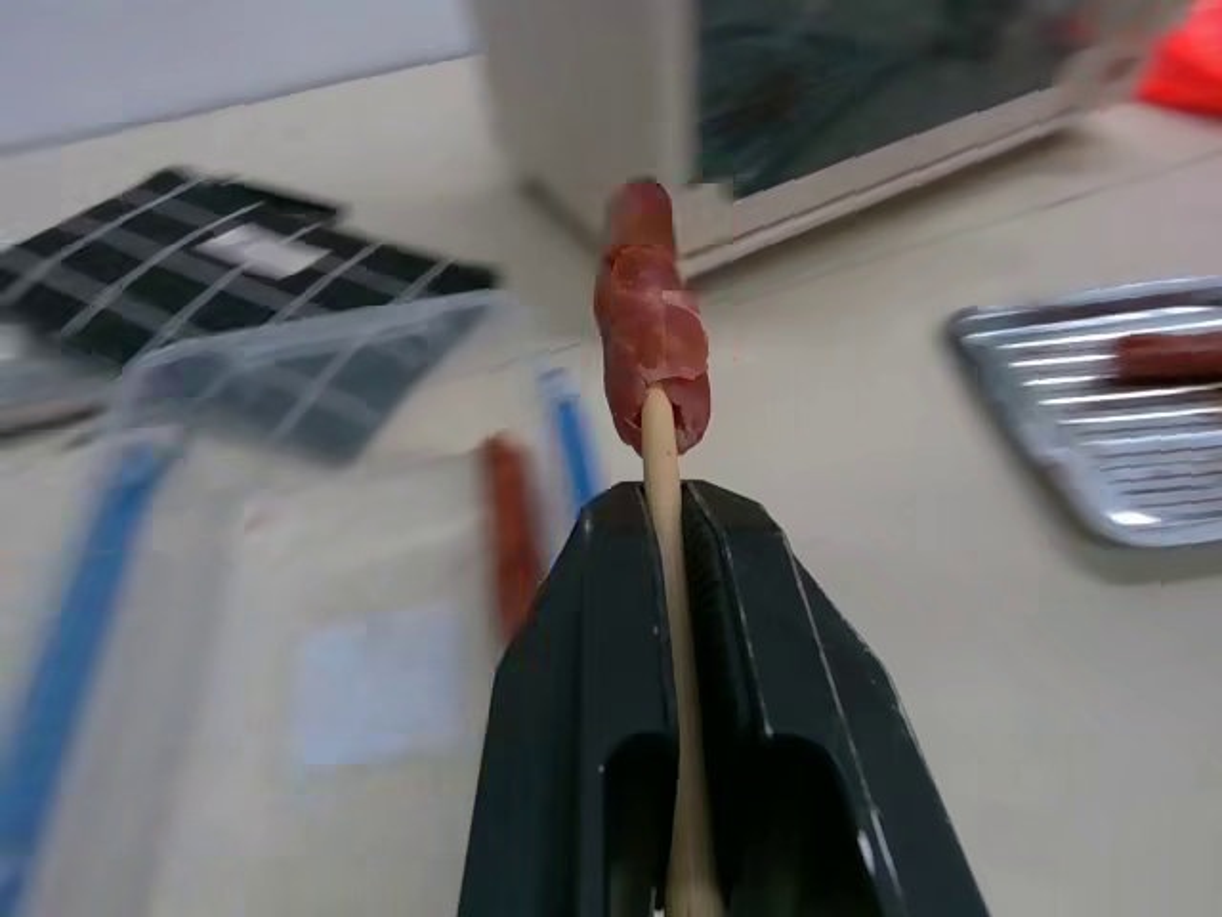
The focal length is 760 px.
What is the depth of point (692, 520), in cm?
8.4
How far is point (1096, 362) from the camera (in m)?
0.30
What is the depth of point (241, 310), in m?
0.36
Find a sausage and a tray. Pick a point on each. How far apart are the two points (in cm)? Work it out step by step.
Sausage: at (655, 342), depth ≈ 12.1 cm
Tray: at (1131, 453), depth ≈ 26.3 cm
Difference in the image plane ≈ 17.9 cm
Depth difference = 26.3 - 12.1 = 14.2 cm
Distance = sqrt(difference in the image plane^2 + depth difference^2) = sqrt(17.9^2 + 14.2^2) = 22.8 cm
